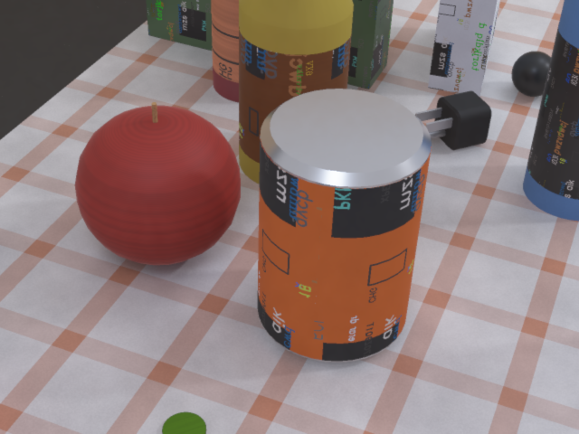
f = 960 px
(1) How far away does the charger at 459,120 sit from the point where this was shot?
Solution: 58.0 cm.
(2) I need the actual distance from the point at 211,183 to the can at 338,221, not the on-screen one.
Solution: 9.2 cm.
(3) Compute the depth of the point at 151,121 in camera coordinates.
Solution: 47.0 cm.
